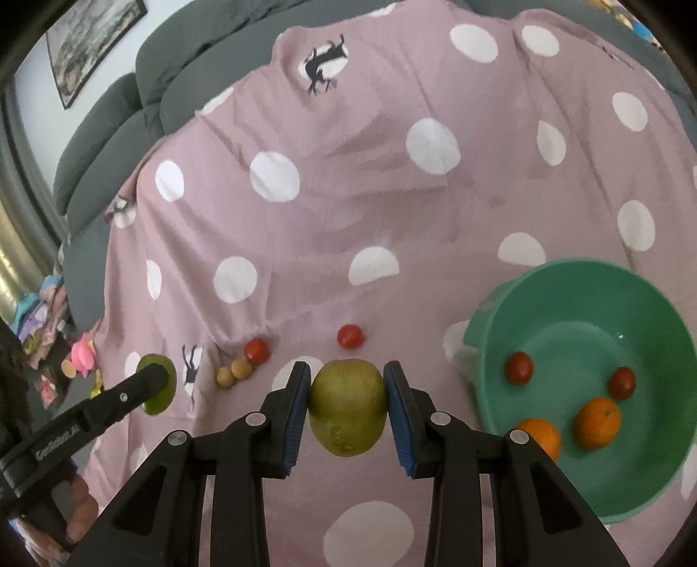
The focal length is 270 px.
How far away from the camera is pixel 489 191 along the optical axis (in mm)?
300

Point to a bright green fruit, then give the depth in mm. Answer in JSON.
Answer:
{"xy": [168, 386], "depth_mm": 146}

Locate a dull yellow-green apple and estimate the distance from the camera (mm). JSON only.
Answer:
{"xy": [347, 408], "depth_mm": 97}

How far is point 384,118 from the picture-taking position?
0.846 ft

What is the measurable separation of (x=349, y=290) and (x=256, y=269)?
0.146m

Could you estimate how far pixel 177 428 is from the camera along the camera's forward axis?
0.948 ft

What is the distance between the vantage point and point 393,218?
1.082 ft

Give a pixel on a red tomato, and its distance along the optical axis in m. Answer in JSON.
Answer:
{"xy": [256, 350], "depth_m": 0.320}

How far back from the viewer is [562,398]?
0.544 feet

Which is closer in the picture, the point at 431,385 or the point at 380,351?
the point at 431,385

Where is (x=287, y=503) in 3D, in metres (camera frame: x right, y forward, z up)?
(-0.054, 0.188, -0.185)

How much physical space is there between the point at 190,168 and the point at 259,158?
0.402ft

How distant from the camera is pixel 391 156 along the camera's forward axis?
11.15 inches

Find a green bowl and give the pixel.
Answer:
(654, 470)

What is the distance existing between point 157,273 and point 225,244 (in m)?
0.144

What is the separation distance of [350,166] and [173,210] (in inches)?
11.14

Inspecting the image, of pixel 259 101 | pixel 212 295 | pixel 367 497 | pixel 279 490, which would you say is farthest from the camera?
pixel 212 295

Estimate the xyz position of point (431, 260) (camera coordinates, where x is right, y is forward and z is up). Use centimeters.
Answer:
(11.0, 34.0, 5.1)

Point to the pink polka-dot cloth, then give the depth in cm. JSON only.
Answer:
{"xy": [348, 227], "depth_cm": 33.9}

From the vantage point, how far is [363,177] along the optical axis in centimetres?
30.0

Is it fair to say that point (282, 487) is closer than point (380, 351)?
Yes

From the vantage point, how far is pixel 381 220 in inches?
13.07
